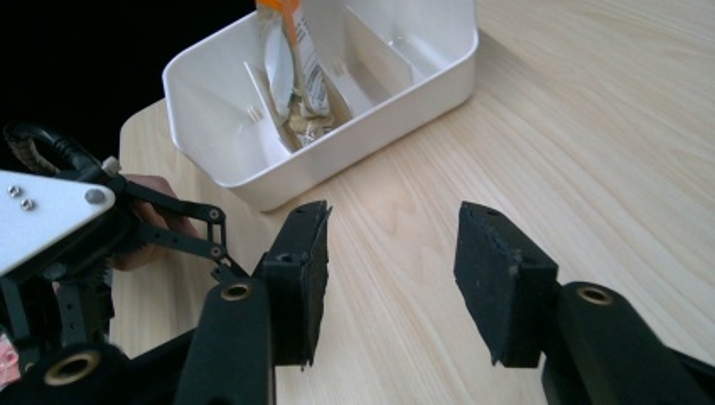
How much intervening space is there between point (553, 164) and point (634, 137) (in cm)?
5.5

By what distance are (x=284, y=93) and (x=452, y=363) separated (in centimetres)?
21.9

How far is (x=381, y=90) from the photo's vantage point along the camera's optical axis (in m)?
0.351

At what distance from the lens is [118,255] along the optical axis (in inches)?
8.35

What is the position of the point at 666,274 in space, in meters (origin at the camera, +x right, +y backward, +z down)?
(0.168, -0.197, 0.039)

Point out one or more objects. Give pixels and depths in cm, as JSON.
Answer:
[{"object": "bag", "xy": [290, 51], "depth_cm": 27.2}, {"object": "bin", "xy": [371, 118], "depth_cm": 26.9}]

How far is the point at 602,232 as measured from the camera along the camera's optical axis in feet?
0.720

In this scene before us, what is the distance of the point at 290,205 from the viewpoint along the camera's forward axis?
12.15 inches

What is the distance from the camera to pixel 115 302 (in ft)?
1.025

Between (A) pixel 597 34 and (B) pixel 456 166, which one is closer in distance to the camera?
(B) pixel 456 166

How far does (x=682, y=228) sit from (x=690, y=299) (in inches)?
1.68

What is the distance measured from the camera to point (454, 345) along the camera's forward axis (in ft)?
0.690

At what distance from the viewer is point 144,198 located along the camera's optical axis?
208 mm

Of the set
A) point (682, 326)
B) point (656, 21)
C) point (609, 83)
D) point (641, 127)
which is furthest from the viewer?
point (656, 21)

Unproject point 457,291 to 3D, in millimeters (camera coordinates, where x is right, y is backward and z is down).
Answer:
(62, -227, 55)

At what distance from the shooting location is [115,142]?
3.794 feet

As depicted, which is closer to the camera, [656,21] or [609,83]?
[609,83]

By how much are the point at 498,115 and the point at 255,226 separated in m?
0.219
